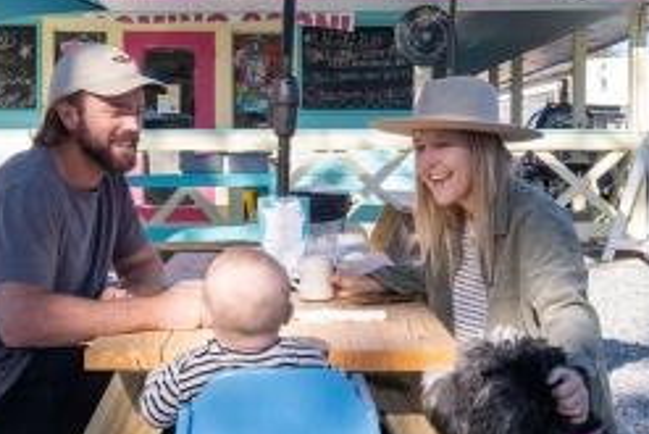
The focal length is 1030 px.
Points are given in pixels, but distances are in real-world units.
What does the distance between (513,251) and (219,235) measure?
10.5 ft

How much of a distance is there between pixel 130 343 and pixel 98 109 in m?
0.68

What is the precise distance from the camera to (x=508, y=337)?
224 centimetres

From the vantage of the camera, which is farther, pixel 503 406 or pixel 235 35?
pixel 235 35

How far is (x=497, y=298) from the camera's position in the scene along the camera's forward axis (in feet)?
9.54

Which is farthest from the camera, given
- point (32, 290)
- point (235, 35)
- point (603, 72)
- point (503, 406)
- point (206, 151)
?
point (603, 72)

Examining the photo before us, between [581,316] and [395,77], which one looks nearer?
[581,316]

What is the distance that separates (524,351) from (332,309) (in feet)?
3.14

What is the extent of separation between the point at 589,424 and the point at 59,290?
1.47 meters

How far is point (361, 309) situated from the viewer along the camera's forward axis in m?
3.08

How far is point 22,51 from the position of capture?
1277cm

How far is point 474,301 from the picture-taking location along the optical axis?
301 centimetres

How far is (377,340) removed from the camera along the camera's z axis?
2.60 meters

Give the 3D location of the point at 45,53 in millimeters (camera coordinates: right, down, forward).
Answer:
(-3449, -2023, 12663)

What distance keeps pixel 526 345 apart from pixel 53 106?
147 cm

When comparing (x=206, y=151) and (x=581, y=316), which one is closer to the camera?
(x=581, y=316)

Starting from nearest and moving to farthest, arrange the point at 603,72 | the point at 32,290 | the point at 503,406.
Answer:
the point at 503,406 → the point at 32,290 → the point at 603,72

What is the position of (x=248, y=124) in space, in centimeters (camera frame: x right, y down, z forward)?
(-97, -118, 1306)

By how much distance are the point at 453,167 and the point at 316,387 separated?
0.92 meters

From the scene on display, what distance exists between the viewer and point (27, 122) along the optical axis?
1290 cm

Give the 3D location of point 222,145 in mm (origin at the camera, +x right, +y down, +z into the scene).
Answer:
(-936, -653, 9369)

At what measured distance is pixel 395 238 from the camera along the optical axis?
209 inches

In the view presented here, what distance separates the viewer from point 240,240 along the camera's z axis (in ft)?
19.1
